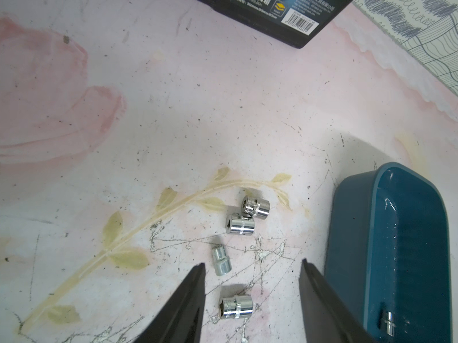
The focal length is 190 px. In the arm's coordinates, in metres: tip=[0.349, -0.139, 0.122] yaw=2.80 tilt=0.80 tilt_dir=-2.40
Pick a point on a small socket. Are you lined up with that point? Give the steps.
Small socket: at (241, 225)
Spot straight below the gripper: (206, 245)
Offset right in the image ≈ 0.030 m
Offset up in the image ≈ 0.017 m
Image right, in the arm's axes = (cos(yaw), sin(yaw)) = (cos(2.80), sin(2.80)) = (-0.942, 0.335)
Image up, in the arm's axes = (-sin(yaw), cos(yaw)) = (-0.335, -0.942)
Move = offset right × image right + offset up × image up = 0.030 × (-0.942, 0.335) + 0.017 × (-0.335, -0.942) = (-0.034, -0.006) m
Target = tip + move = (0.349, -0.139) + (-0.034, -0.006) = (0.315, -0.145) m
Length of the move = √((-0.034)² + (-0.006)²) = 0.035 m
Lined up (within 0.02 m)? 0.035 ≥ 0.02, so no
